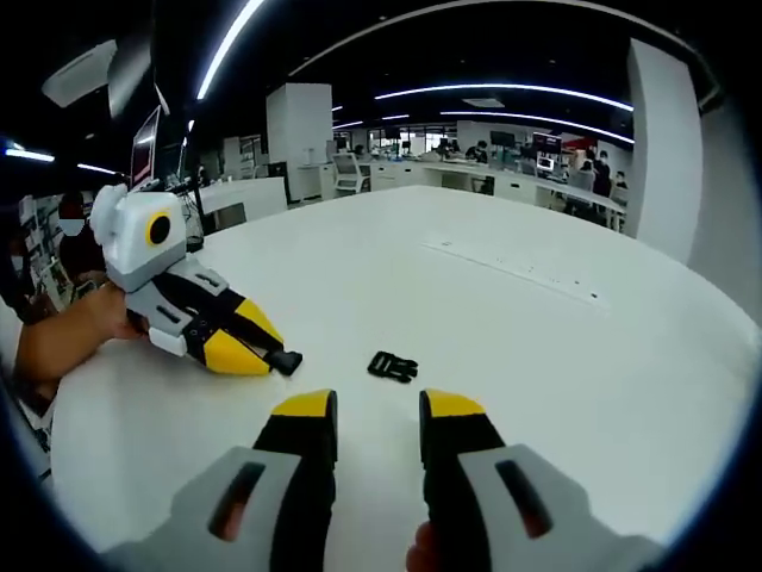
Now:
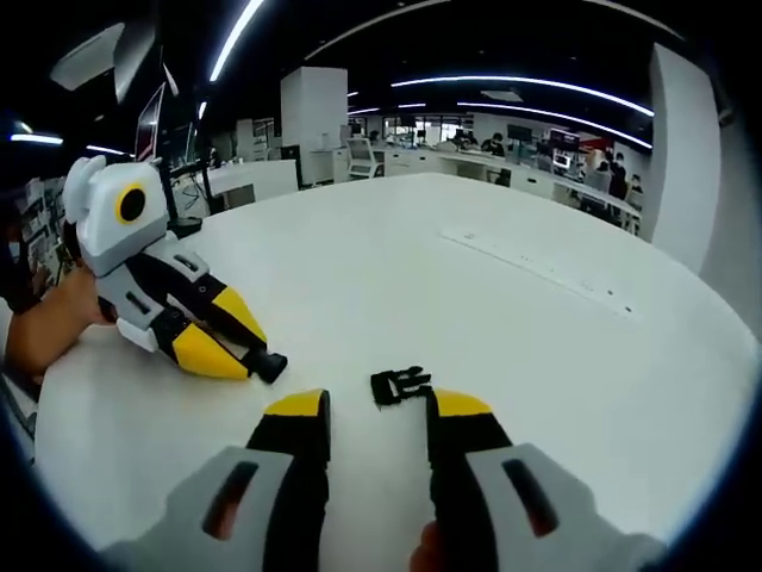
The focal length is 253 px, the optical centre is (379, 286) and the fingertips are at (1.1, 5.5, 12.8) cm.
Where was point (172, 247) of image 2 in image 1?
[192, 266]
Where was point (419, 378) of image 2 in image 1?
[415, 371]
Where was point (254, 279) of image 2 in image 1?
[262, 290]
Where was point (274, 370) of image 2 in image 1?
[291, 365]
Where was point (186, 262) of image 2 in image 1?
[206, 279]
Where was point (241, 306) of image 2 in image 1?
[259, 315]
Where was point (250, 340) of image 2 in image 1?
[269, 342]
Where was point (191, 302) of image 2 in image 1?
[214, 312]
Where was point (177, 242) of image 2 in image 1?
[196, 262]
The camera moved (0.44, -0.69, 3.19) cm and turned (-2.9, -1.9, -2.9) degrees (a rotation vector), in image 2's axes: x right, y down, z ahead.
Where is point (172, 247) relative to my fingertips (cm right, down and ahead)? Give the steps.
Match in image 1: (192, 266)
Lens distortion: too large to triangulate
Depth by eye ≈ 15.2 cm
Right of the camera ≈ -16.9 cm
Down from the camera ≈ -3.2 cm
From the fingertips = (right, down, depth) − fingertips = (-16.9, -3.2, 15.2) − (1.1, 5.5, 12.8) = (-18.0, -8.7, 2.4) cm
Between the fingers? no
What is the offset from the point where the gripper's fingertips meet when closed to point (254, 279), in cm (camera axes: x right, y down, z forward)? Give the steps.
Match in image 1: (262, 290)
Lens distortion: too large to triangulate
Depth by eye ≈ 23.2 cm
Right of the camera ≈ -12.6 cm
Down from the camera ≈ -0.7 cm
From the fingertips = (right, down, depth) − fingertips = (-12.6, -0.7, 23.2) − (1.1, 5.5, 12.8) = (-13.7, -6.2, 10.4) cm
Between the fingers? no
